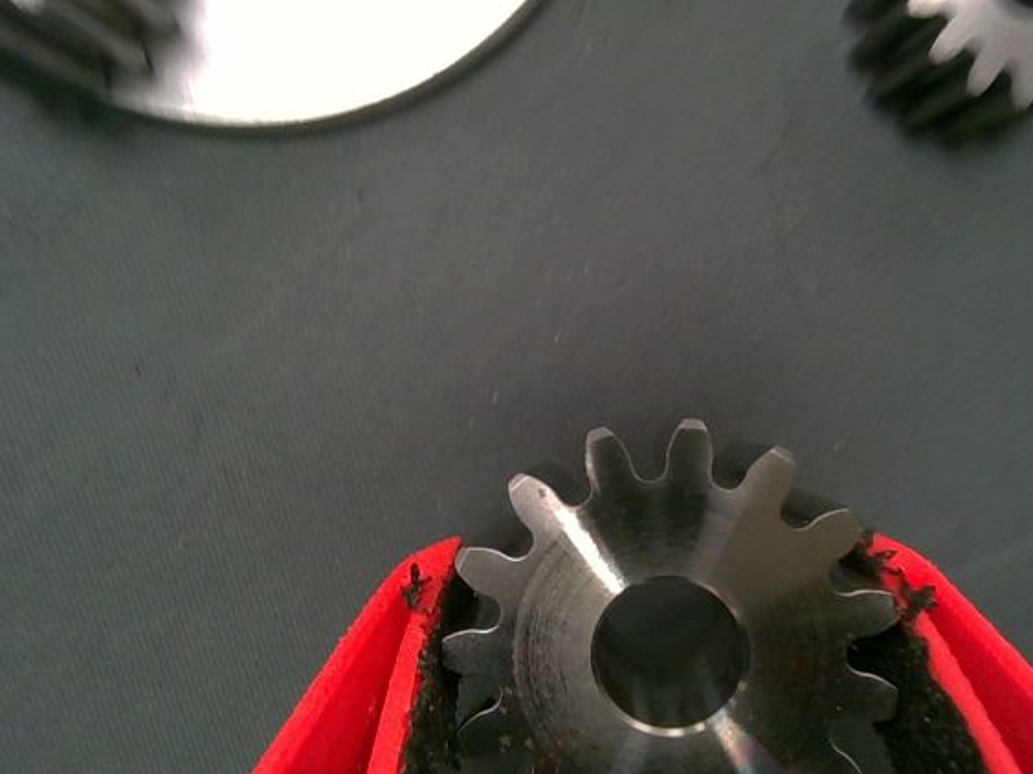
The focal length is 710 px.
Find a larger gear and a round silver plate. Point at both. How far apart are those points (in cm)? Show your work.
Larger gear: at (646, 729), depth: about 7.4 cm
Round silver plate: at (303, 32), depth: about 12.6 cm
Offset across the image: about 11.5 cm
Depth offset = 12.6 - 7.4 = 5.2 cm
Straight-line distance = sqrt(offset across the image^2 + depth offset^2) = sqrt(11.5^2 + 5.2^2) = 12.6 cm
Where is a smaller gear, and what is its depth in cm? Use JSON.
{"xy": [984, 32], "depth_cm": 11.4}
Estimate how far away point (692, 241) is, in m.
0.14
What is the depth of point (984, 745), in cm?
6.3
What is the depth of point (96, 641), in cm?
14.7
